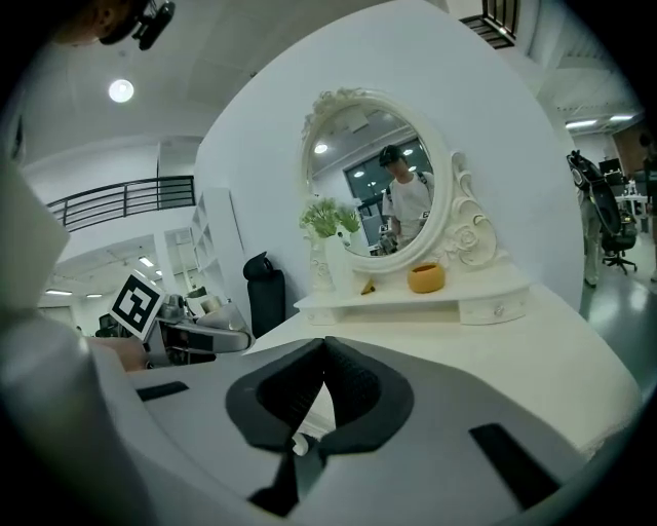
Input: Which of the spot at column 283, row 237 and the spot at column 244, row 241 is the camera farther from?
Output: The spot at column 244, row 241
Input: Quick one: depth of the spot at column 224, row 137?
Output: Roughly 126.4 centimeters
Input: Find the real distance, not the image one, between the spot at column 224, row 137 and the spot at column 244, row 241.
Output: Roughly 130.1 centimeters
